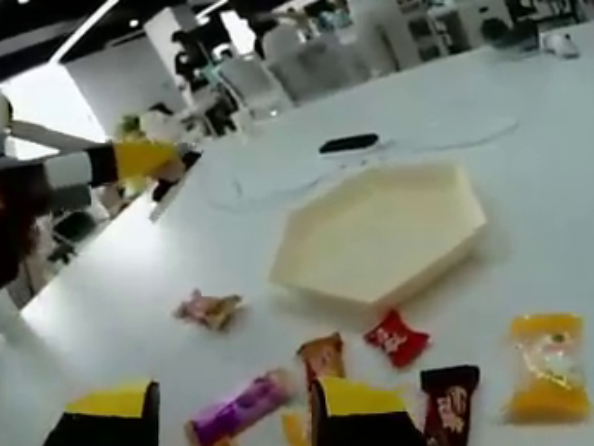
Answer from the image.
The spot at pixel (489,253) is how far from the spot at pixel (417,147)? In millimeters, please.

265 mm

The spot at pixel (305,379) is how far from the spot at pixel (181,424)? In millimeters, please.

104 mm

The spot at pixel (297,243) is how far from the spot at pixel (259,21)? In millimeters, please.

2557 mm

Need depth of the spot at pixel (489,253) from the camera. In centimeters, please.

27.0 cm

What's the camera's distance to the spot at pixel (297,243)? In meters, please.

0.378 m

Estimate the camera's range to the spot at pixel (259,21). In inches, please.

95.3 in

